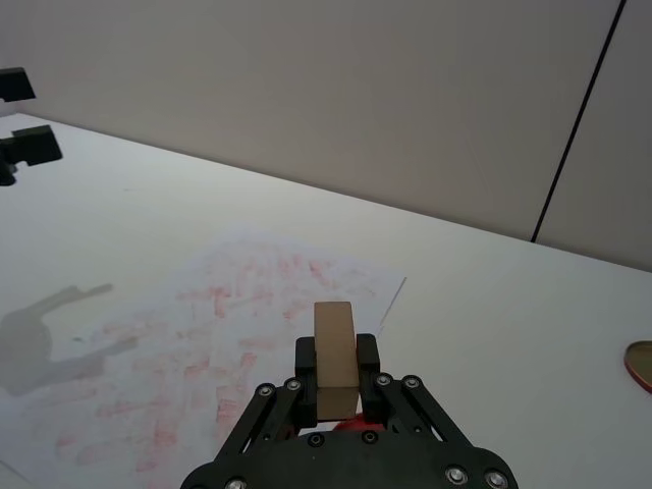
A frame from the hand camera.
Input: Is the point at (172,137) less than 40 cm out from the lens?
1) No
2) Yes
Output: 1) No
Input: Is the point at (512,206) at less than 120 cm from the camera?
1) No
2) Yes
Output: 2) Yes
Input: please estimate depth for the point at (144,430)
1) 13.3 cm
2) 25.1 cm
Output: 2) 25.1 cm
Input: Distance of the point at (172,137) relative to the point at (144,430)?
1) 53.7 cm
2) 11.6 cm
3) 5.4 cm
4) 25.0 cm
Output: 1) 53.7 cm
